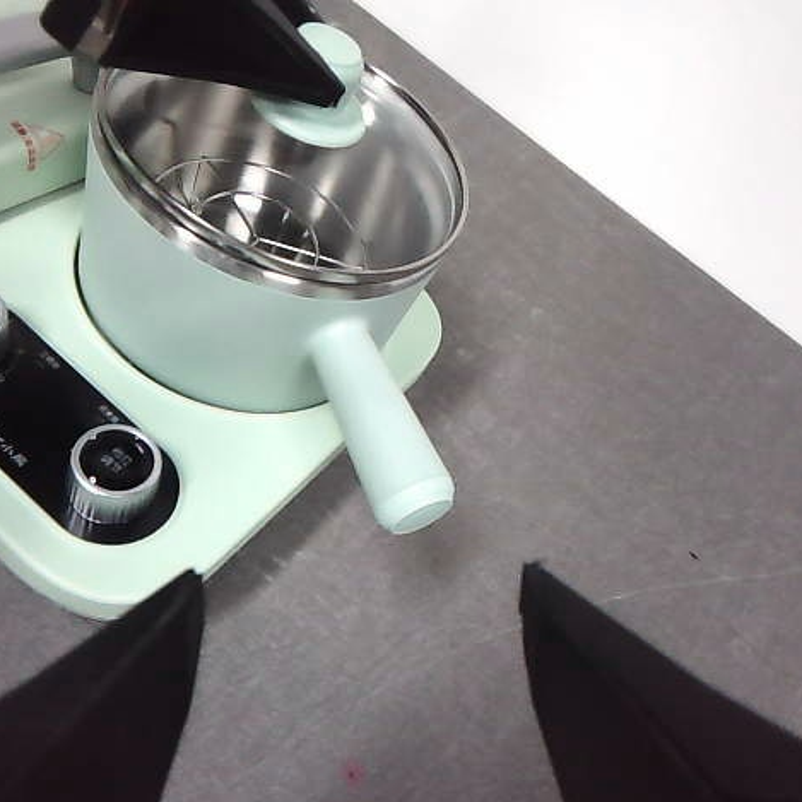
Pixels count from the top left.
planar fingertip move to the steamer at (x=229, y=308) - left: 5.0 cm / up: 0.1 cm
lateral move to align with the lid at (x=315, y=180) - left: 2.2 cm
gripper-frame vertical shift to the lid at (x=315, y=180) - up: 4.0 cm
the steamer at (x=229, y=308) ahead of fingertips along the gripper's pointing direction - 18.3 cm
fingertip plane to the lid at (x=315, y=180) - 28.0 cm
